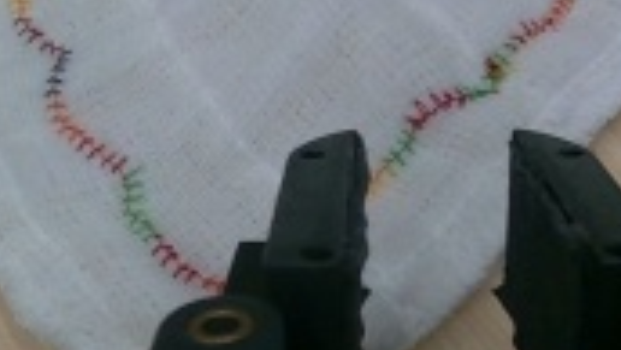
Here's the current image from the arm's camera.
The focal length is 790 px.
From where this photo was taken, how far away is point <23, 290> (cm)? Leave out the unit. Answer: 14.4
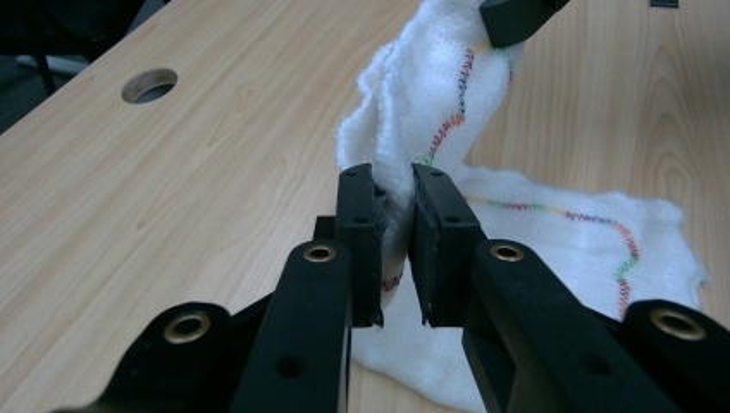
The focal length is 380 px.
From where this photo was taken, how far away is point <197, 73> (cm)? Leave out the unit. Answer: 33.3
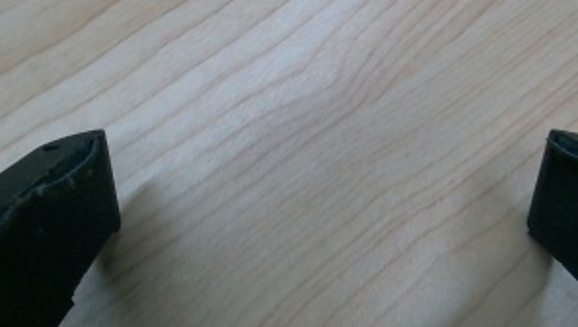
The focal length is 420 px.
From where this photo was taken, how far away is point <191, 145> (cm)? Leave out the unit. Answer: 10.4
